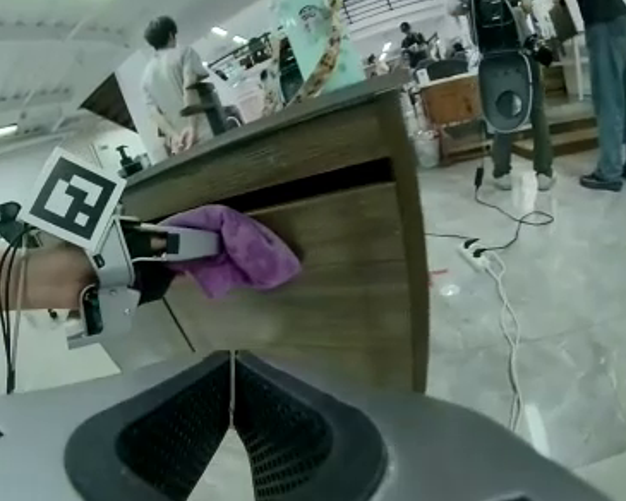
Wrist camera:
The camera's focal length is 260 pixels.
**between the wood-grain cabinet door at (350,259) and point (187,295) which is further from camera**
point (187,295)

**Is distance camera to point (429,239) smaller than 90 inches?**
yep

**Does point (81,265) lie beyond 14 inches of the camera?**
nope

